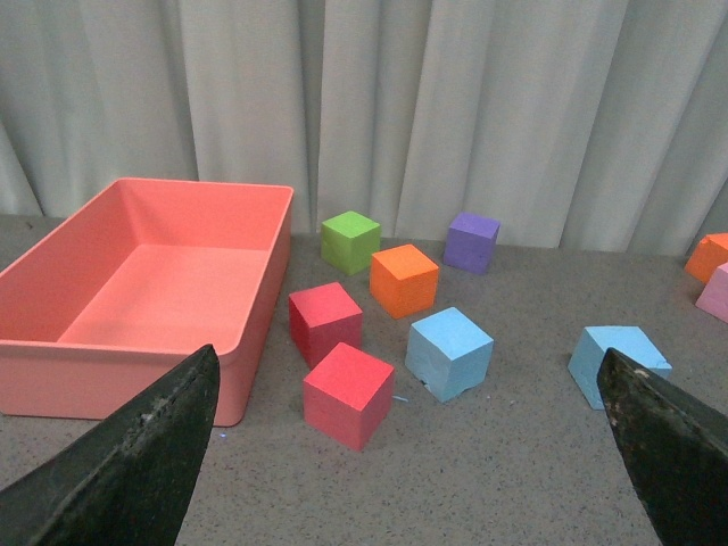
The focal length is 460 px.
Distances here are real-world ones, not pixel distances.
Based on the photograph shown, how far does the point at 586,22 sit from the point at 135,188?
61.5cm

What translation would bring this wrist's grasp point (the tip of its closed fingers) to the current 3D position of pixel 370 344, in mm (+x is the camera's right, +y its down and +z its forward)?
(-3, 55, 416)

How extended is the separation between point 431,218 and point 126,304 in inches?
17.30

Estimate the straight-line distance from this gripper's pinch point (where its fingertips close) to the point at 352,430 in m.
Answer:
0.304

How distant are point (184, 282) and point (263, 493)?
0.323 m

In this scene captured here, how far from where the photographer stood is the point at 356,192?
682mm

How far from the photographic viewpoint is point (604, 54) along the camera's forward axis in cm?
57.3

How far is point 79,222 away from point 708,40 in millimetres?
789

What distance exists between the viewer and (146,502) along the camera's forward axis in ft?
0.237

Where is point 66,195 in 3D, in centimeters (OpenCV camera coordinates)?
(-47.2, -13.5, 71.5)

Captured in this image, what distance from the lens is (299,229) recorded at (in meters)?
0.725

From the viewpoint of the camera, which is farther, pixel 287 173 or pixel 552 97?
pixel 287 173

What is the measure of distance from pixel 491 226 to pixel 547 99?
18.2 cm

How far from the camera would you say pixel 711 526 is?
71 millimetres

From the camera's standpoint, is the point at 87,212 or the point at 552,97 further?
the point at 552,97

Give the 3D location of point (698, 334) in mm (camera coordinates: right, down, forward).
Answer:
(424, 70, 568)

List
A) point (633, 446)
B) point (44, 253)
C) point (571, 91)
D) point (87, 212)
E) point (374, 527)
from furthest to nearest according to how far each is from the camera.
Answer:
point (571, 91)
point (87, 212)
point (44, 253)
point (374, 527)
point (633, 446)

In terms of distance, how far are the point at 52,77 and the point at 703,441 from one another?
796 mm

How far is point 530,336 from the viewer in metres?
0.545

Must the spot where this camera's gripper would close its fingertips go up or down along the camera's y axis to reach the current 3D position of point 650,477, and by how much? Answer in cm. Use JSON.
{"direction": "down", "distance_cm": 1.8}

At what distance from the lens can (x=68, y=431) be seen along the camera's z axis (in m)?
0.398

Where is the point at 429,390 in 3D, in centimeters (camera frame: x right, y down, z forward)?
(6.7, 11.3, 46.1)

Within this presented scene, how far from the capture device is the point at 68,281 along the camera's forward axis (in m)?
0.508

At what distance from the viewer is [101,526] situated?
0.205ft

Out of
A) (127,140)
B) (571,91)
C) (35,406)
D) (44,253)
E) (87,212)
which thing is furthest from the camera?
(127,140)

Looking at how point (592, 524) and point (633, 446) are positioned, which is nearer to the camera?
point (633, 446)

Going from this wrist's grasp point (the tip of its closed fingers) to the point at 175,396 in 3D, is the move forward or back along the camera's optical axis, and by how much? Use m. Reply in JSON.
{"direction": "back", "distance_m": 0.022}
